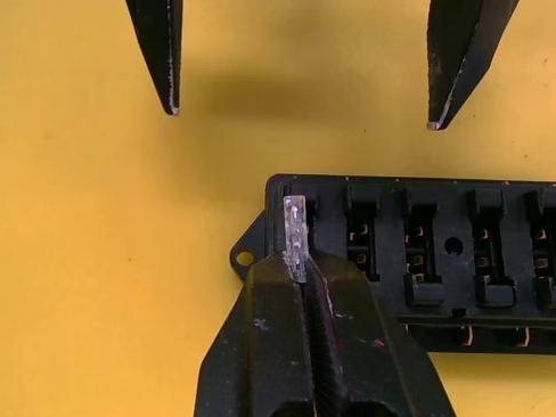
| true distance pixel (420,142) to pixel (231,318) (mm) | 102 |
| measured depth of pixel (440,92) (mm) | 117 |
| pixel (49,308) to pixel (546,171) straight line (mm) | 160 |
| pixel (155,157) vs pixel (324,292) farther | pixel (155,157) |
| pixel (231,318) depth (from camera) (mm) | 71 |
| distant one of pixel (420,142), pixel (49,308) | pixel (420,142) |
